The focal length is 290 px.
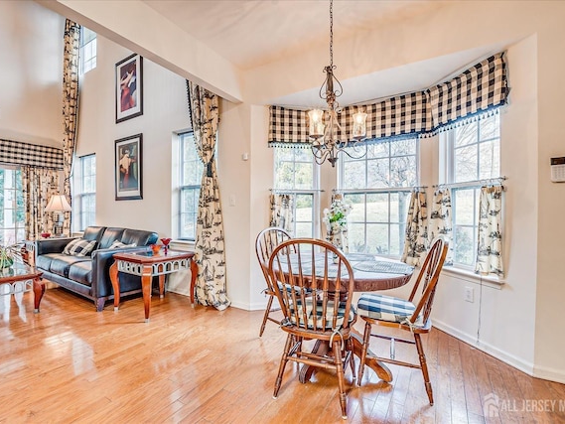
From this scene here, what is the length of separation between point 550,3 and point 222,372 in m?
3.31

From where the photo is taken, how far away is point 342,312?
1765 millimetres

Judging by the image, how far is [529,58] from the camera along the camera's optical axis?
2.10m

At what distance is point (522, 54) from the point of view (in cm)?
214

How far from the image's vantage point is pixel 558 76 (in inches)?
77.9

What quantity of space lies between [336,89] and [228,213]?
1780mm

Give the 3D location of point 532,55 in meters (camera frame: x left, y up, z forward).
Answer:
(-1.73, 1.09, 2.07)

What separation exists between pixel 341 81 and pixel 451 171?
1.35 metres

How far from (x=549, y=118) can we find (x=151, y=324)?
3616mm

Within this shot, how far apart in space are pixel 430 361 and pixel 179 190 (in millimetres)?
3375

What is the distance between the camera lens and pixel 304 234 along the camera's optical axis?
3555 millimetres

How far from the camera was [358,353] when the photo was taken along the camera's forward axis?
2.01 meters

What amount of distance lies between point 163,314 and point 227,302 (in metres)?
0.70

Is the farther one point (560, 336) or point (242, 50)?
point (242, 50)

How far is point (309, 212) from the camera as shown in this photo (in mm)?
3532

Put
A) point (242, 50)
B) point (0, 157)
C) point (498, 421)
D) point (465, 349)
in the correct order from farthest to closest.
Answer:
1. point (0, 157)
2. point (242, 50)
3. point (465, 349)
4. point (498, 421)

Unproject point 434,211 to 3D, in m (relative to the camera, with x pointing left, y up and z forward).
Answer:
(-1.42, 0.01, 2.77)

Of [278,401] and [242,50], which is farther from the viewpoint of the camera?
[242,50]

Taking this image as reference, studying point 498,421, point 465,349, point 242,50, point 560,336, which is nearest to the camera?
point 498,421

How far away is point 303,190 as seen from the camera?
3484mm

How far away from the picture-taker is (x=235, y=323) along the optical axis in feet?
9.45

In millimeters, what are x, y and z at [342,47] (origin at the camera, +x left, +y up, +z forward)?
(-555, 1546, 2739)

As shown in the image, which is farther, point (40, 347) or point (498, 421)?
point (40, 347)
